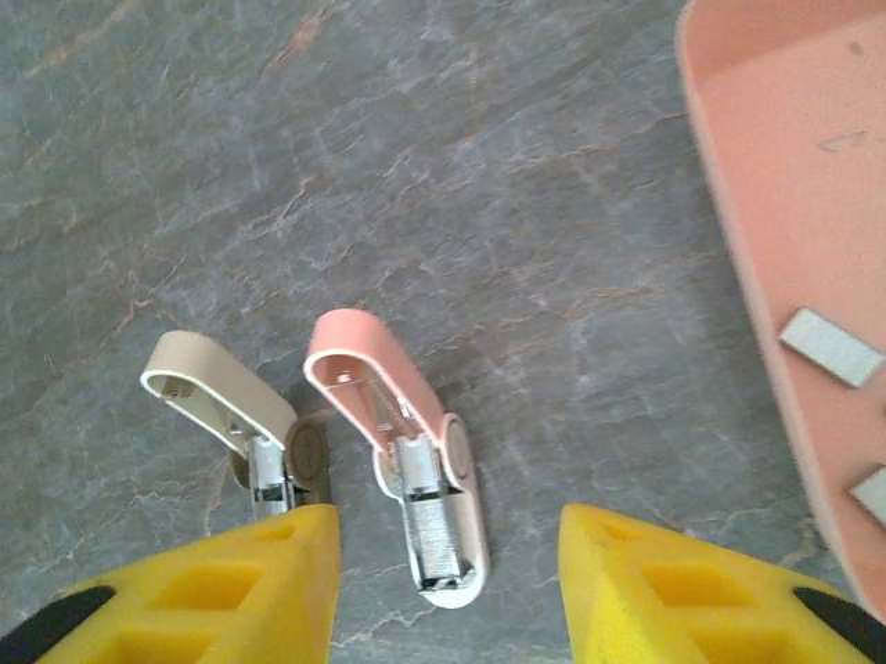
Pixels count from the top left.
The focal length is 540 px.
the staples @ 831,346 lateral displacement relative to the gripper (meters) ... right 0.114
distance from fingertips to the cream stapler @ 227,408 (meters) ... 0.123
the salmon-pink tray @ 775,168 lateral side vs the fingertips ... right
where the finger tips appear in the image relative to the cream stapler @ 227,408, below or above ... below
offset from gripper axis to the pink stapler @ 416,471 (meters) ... left 0.012, down 0.052
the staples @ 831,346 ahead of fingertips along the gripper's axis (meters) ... 0.074
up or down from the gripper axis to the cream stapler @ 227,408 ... down
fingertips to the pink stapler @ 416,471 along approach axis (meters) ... 0.076
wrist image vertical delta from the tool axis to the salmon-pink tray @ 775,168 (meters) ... up 0.043
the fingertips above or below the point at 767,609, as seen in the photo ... above
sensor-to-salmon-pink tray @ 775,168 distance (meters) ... 0.176
